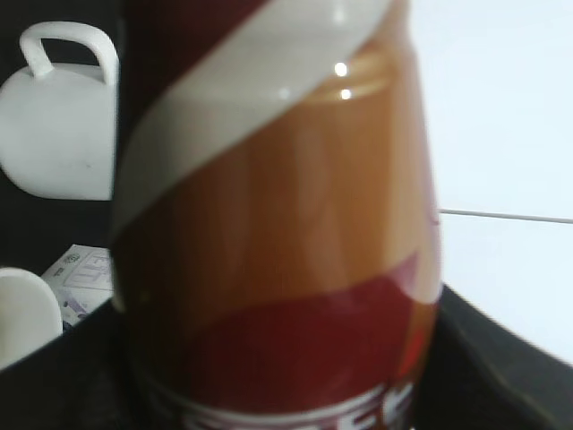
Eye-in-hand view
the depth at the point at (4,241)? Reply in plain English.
Around 0.229m.

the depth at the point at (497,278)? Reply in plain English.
Around 0.279m.

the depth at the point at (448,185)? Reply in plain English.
Around 0.270m.

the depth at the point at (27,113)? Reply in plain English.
Around 0.204m.

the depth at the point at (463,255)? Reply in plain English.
Around 0.278m.

